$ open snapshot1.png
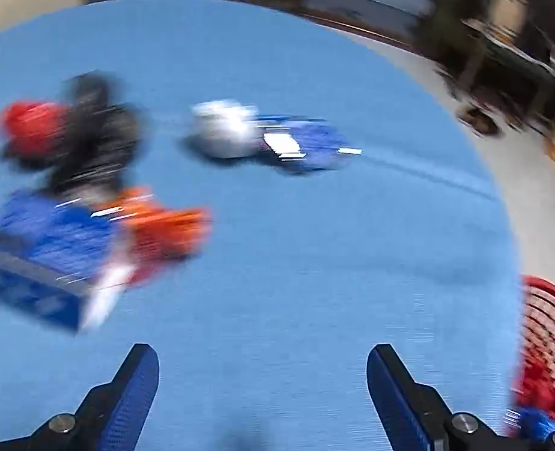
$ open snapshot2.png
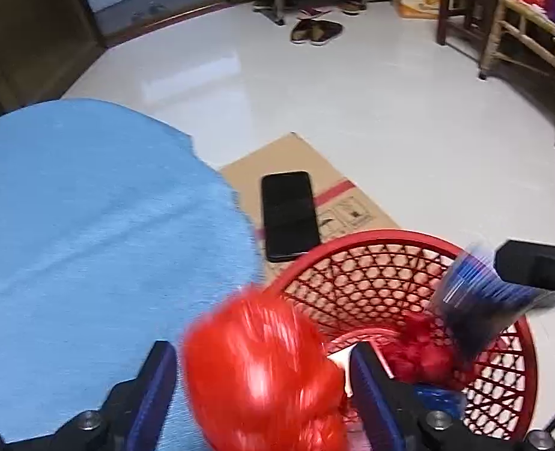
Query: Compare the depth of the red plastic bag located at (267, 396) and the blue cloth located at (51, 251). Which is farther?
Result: the blue cloth
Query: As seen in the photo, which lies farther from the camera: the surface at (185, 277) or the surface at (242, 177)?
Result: the surface at (242, 177)
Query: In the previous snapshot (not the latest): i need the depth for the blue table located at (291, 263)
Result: approximately 0.260m
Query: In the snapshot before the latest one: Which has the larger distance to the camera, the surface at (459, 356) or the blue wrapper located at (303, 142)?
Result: the blue wrapper located at (303, 142)
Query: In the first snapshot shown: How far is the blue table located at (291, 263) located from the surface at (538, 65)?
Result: approximately 2.220m
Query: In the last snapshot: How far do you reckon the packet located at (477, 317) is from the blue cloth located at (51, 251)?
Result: approximately 0.330m
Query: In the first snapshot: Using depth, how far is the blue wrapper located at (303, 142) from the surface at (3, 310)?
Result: approximately 0.271m
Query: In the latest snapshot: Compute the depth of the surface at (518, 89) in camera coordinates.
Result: approximately 1.379m
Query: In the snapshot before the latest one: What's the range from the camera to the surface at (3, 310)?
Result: approximately 0.193m
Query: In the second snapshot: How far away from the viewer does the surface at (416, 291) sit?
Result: approximately 0.349m
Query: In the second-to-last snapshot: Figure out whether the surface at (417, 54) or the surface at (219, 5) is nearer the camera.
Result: the surface at (219, 5)
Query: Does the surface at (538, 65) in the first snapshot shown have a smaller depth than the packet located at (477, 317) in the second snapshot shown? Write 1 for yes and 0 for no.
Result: 0
